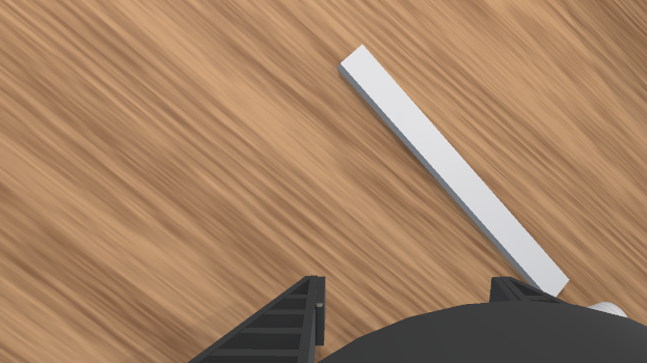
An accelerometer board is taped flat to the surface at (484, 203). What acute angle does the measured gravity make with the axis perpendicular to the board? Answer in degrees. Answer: 0 deg
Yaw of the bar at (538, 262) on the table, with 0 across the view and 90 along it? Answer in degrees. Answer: 46 deg
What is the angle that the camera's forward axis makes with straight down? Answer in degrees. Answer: 13 deg
